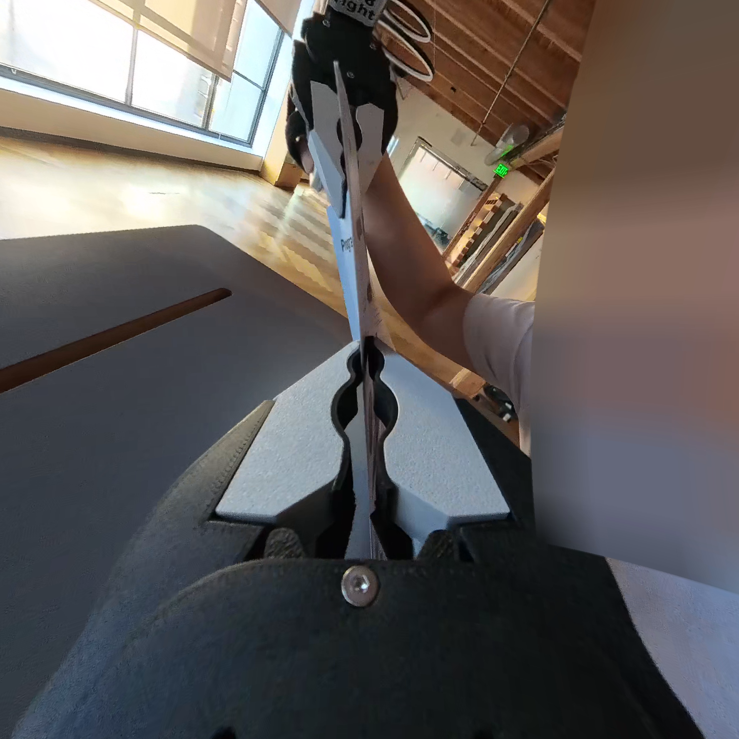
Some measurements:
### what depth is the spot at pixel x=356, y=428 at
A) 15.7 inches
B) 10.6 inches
A)

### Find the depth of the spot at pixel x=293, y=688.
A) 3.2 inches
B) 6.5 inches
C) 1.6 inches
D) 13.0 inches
C)

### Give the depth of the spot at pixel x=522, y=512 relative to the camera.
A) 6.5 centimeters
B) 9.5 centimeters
A)

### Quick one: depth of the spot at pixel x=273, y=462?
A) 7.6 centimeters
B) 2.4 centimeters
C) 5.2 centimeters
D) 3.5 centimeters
A)

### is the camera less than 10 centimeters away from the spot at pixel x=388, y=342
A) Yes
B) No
B)

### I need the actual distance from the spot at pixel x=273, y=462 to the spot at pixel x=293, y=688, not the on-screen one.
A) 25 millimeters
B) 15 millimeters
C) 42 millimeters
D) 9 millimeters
C)

